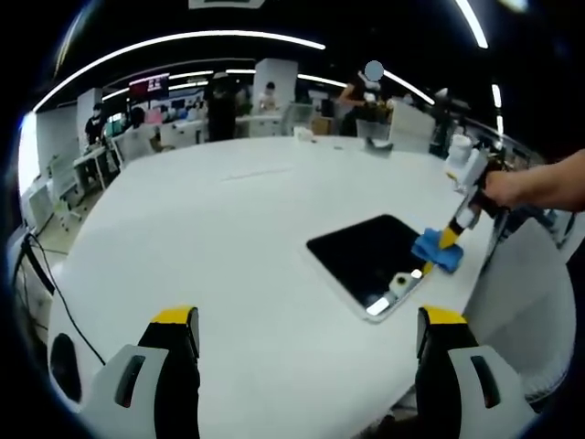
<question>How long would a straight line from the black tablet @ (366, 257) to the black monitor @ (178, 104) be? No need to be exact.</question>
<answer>453 cm or so.</answer>
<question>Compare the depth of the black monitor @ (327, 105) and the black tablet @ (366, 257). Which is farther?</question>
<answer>The black monitor is further away.</answer>
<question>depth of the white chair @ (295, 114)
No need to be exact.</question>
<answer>Roughly 252 cm from the viewpoint.</answer>
